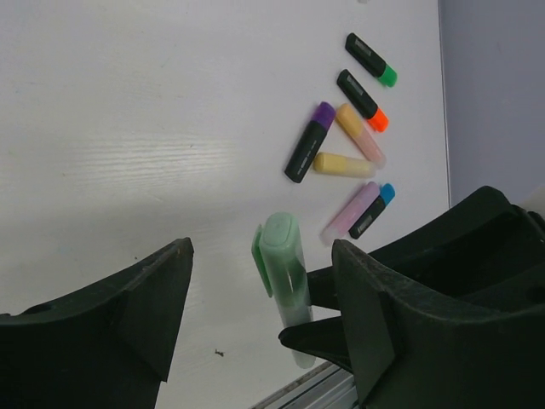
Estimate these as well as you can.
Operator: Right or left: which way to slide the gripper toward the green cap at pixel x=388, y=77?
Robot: Right.
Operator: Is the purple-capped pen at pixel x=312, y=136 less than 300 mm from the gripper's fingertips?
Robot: Yep.
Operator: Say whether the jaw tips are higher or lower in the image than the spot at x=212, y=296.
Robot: Higher.
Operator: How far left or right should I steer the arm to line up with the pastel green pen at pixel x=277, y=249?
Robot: 7 mm right.
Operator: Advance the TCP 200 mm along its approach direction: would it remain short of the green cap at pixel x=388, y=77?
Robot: Yep.
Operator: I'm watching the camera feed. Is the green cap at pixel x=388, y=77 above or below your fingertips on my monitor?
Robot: Above.
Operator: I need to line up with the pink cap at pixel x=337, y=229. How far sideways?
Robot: 85 mm right.
